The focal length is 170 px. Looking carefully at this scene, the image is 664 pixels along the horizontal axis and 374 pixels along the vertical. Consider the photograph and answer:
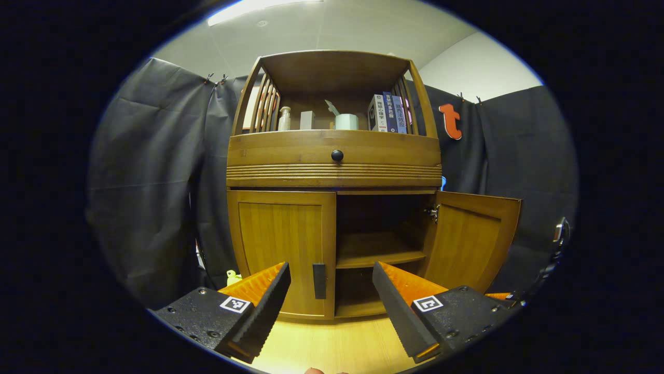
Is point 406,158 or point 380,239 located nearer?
point 406,158

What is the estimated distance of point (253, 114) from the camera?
0.473 meters

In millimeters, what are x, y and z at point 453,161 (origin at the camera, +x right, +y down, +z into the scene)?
(675, -171, 731)

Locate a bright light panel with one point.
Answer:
[254,8]

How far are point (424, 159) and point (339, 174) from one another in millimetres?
211

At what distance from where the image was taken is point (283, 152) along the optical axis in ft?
1.126

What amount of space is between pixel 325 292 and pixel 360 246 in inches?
7.92

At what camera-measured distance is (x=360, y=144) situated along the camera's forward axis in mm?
345

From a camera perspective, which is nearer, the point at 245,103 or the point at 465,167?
the point at 245,103

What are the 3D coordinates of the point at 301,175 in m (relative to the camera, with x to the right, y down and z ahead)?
(-0.064, -0.033, 0.345)

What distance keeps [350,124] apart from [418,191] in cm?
30.2

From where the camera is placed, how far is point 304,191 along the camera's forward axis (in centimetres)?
35.1

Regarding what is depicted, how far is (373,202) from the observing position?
0.663m

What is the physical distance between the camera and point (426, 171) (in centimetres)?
34.7

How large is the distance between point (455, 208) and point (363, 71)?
637mm

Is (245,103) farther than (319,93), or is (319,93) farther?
(319,93)

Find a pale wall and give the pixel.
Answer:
[476,68]

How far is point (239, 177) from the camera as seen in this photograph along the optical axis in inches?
13.48

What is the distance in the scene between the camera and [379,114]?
52.3cm
